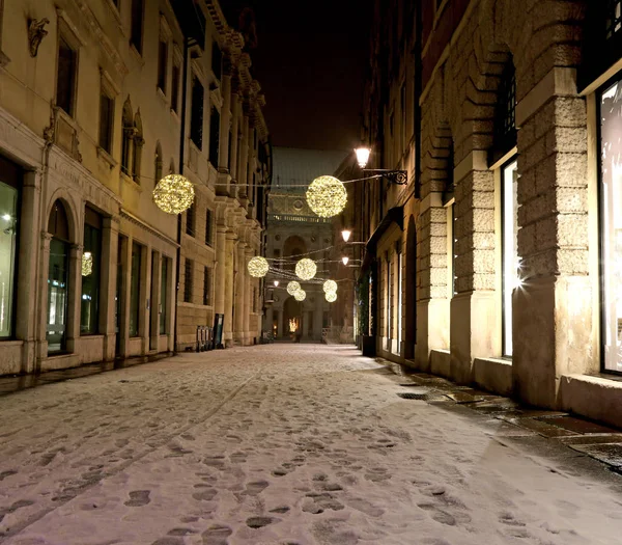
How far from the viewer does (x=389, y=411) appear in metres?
7.01

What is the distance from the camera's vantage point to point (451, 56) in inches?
449

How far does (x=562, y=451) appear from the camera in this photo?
4676 mm

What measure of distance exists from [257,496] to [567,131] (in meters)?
5.27

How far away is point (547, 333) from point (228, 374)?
25.0ft

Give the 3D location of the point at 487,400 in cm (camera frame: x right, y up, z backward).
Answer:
(232, -167, -784)

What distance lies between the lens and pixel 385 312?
22.5 metres

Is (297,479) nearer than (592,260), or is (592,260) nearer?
(297,479)

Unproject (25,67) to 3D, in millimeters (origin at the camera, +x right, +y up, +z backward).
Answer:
(-5267, 3766, -11039)

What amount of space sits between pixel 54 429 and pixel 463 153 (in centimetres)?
784

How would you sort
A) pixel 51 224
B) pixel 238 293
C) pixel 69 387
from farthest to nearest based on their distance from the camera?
pixel 238 293 → pixel 51 224 → pixel 69 387

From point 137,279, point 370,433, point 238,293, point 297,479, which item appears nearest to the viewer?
point 297,479

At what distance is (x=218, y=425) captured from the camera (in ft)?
19.6

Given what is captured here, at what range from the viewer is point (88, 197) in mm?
14273

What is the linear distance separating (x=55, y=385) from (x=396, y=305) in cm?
1193

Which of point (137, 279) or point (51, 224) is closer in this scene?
point (51, 224)

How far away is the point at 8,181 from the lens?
35.8 ft

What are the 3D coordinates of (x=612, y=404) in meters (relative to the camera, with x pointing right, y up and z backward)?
(2.75, -1.20, -5.47)

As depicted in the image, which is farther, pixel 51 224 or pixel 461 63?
pixel 51 224

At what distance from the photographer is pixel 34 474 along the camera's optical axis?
3.89 m

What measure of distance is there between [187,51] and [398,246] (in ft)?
42.1

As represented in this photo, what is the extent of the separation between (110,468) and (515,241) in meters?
7.12

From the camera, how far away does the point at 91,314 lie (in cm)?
1545
